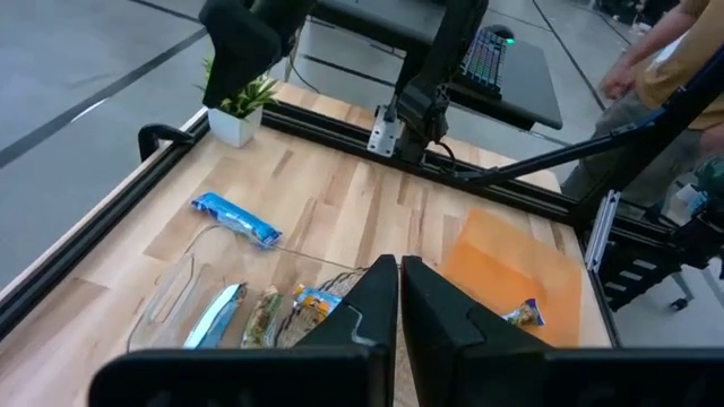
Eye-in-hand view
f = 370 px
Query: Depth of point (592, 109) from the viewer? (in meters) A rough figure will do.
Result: About 3.05 meters.
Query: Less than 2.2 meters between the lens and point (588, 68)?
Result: No
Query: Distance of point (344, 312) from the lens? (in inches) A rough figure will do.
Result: Its depth is about 3 inches.
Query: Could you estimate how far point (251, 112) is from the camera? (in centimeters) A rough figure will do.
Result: Looks like 60 centimeters.
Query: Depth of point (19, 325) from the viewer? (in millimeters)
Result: Approximately 368 millimeters.
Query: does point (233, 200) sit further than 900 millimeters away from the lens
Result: No
